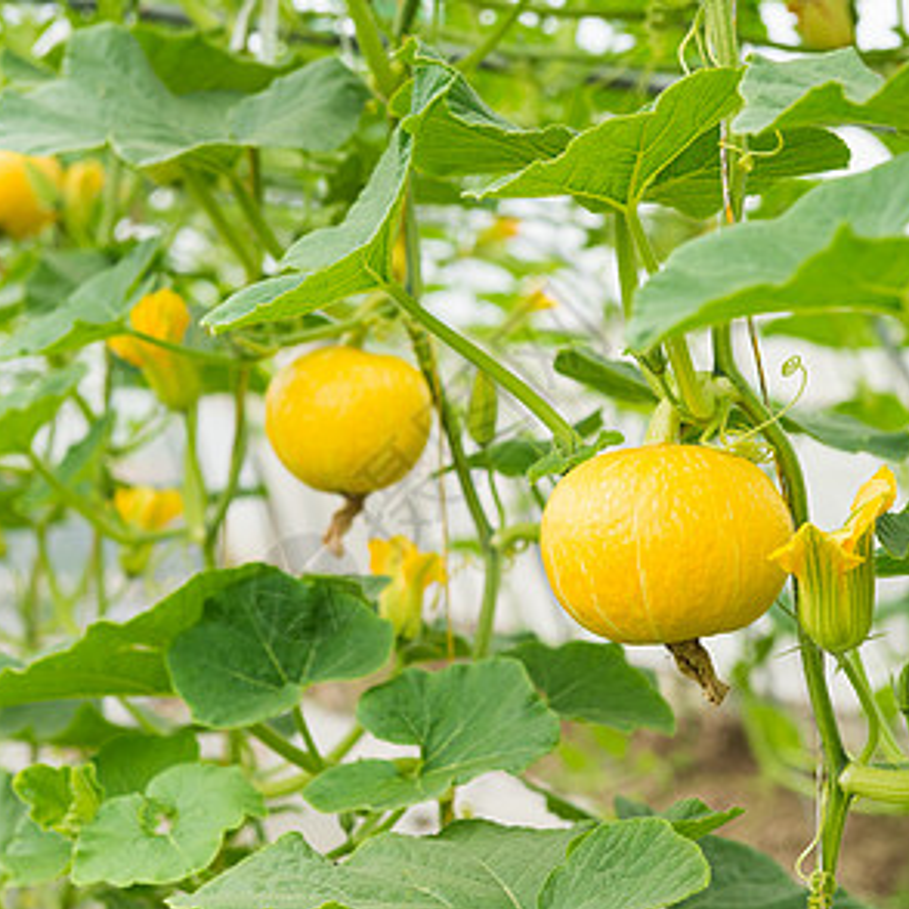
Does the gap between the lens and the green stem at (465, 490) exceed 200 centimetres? no
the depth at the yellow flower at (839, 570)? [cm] 103.6 centimetres
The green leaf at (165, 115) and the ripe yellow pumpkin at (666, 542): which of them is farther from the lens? the green leaf
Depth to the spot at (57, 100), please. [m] 1.400 metres
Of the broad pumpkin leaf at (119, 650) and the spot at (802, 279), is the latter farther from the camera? no
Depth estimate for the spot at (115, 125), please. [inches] 54.3 inches
